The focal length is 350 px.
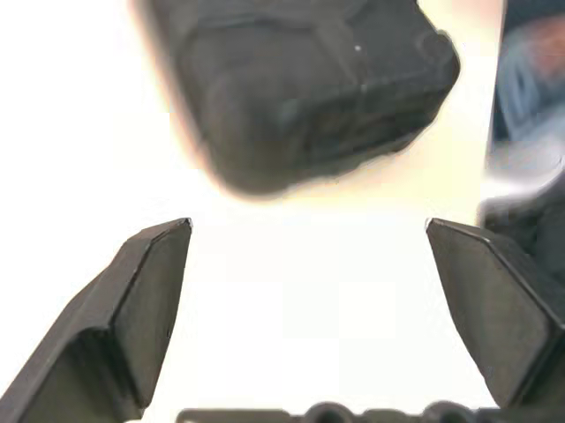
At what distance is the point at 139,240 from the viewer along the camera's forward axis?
0.247 feet

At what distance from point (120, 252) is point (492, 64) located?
0.295m

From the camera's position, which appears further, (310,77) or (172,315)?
(310,77)

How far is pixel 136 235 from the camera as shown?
80 mm

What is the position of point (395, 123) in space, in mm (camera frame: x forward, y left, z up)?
(177, -57, 45)

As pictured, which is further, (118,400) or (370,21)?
(370,21)

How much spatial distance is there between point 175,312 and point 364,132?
124mm

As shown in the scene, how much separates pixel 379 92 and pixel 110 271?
0.135 m

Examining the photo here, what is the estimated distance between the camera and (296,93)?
146 mm

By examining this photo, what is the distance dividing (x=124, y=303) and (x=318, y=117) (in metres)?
0.114

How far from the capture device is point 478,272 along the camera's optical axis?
77mm

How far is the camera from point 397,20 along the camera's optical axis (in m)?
0.175

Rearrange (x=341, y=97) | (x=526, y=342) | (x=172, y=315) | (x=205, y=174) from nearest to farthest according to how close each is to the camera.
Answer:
(x=526, y=342)
(x=172, y=315)
(x=341, y=97)
(x=205, y=174)

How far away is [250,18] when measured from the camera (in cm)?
16.6

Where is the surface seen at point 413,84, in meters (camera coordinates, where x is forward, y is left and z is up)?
(0.162, -0.061, 0.060)

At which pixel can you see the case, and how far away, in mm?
(305, 84), 148 mm

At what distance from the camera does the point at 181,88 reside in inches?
6.82

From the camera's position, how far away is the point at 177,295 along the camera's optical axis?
0.298 ft
